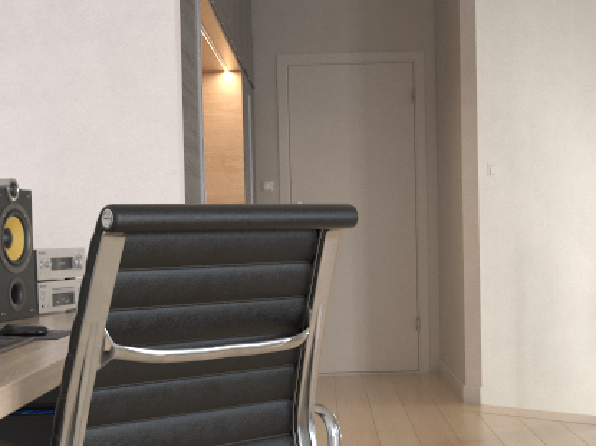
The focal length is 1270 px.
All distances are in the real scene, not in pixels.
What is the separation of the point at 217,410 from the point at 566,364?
575 centimetres

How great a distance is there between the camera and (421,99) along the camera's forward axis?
8446mm

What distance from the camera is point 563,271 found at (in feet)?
24.2

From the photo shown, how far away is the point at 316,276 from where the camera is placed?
6.47 feet

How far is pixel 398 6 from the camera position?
8.47 meters

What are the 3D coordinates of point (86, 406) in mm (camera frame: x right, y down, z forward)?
(-289, 252, 1729)

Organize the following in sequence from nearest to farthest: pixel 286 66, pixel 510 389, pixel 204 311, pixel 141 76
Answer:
pixel 204 311, pixel 141 76, pixel 510 389, pixel 286 66

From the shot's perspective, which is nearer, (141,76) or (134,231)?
(134,231)

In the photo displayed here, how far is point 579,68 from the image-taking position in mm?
7531

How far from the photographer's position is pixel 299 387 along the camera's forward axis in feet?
6.63

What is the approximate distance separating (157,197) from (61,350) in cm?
166

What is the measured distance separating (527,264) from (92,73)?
3.83m

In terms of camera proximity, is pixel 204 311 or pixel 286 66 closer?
pixel 204 311

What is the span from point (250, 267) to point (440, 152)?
6399 millimetres

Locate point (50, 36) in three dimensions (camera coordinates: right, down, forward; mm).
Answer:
(-750, -564, 3905)

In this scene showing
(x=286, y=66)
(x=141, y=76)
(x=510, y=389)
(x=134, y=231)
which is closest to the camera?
(x=134, y=231)

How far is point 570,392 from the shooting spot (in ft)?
24.3

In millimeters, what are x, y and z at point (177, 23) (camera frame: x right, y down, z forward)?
(-372, -612, 3967)

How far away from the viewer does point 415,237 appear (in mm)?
8447

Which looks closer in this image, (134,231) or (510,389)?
(134,231)

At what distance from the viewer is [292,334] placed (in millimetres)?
1996

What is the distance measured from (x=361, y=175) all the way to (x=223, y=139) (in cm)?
148

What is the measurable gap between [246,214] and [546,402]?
5754mm
